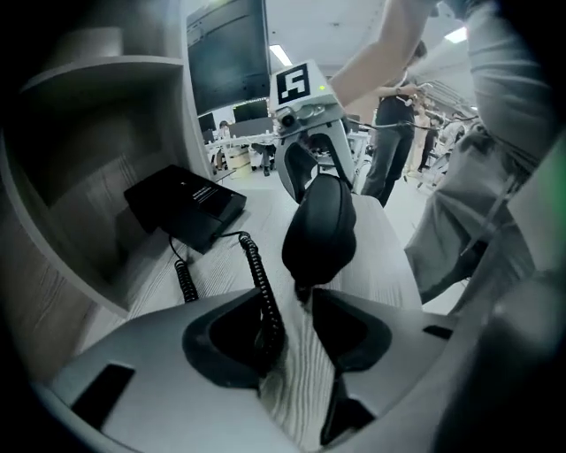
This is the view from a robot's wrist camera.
Quick check: how far is the desk located at column 389, row 257 from the spot at column 174, row 134?
(a) 16 inches
(b) 4 inches
(c) 10 inches
(d) 7 inches
a

So how far away from us is the desk located at column 389, row 257 in this picture?
(a) 5 inches
(b) 9 inches
(c) 17 inches
a

How far away does the spot at column 346, row 158 sit from the point where this was shot? No need to be exact.
6 inches

the spot at column 391, row 291 vs the spot at column 335, row 112, which is further away
(a) the spot at column 391, row 291
(b) the spot at column 335, row 112
b

What depth does the camera see the spot at column 377, row 227 at?
(a) 45 inches
(b) 7 inches
(c) 24 inches
(d) 13 inches
b

Depth check: which is nearer the camera, the spot at column 258, row 149 or the spot at column 174, row 134?
(a) the spot at column 174, row 134
(b) the spot at column 258, row 149
a

So is the spot at column 224, row 237 further from the camera than 9.7 inches, would you say?
(a) No
(b) Yes
a

Report the point-to-point distance between the spot at column 258, row 149 and the spot at column 335, row 112.
(a) 106 inches
(b) 67 inches
(c) 43 inches
a

